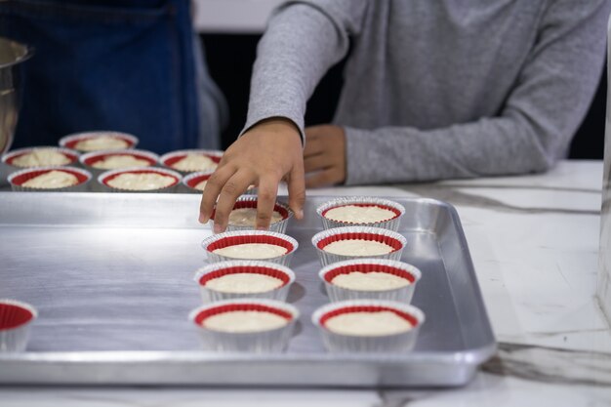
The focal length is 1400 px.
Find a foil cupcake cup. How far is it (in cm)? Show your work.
Pixel: (371, 339)
Opposite edges: (314, 325), (420, 327)
Span in the image = √((420 - 314)² + (327 - 325)²) = 106 px
True span ≈ 6.8 cm
Depth = focal length × true span / span in the image = 1400 × 6.8 / 106 = 89.8 cm
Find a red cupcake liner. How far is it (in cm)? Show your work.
Pixel: (239, 308)
Opposite edges: (195, 315), (289, 312)
Span in the image = √((289 - 195)² + (315 - 312)²) = 94 px
True span ≈ 6.2 cm
Depth = focal length × true span / span in the image = 1400 × 6.2 / 94 = 92.3 cm
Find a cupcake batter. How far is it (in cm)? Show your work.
Pixel: (368, 324)
Opposite edges: (325, 324), (411, 324)
Span in the image = 411 - 325 = 86 px
True span ≈ 5.6 cm
Depth = focal length × true span / span in the image = 1400 × 5.6 / 86 = 91.2 cm
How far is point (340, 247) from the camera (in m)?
1.07
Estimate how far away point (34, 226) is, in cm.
114.6
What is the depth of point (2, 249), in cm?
109.6
